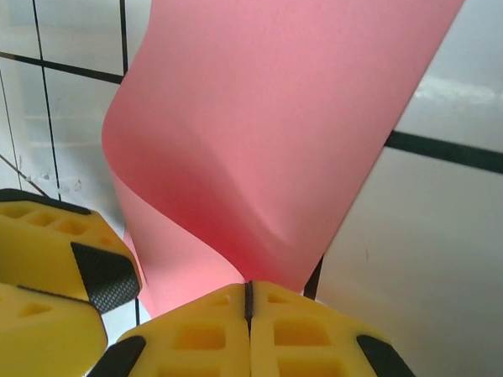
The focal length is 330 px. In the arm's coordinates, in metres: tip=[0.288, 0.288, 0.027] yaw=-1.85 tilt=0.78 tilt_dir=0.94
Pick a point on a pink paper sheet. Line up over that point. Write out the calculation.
Pink paper sheet: pixel (265, 91)
Going straight down, the gripper lands at: (281, 281)
Gap right in the image: about -0.004 m
Gap up in the image: about 0.058 m
Image right, in the arm's axes = (cos(yaw), sin(yaw)) = (cos(-1.85), sin(-1.85)) = (-0.276, -0.961)
Image up, in the arm's axes = (-sin(yaw), cos(yaw)) = (0.961, -0.276)
Move = gap right * image right + gap up * image up = -0.004 * (-0.276, -0.961) + 0.058 * (0.961, -0.276) = (0.057, -0.012) m
Target = tip + move = (0.288, 0.288) + (0.057, -0.012) = (0.345, 0.276) m
Distance to move = sqrt(0.057^2 + (-0.012)^2) = 0.058 m
Lined up before moving (within 0.02 m)? 0.058 >= 0.02, so no
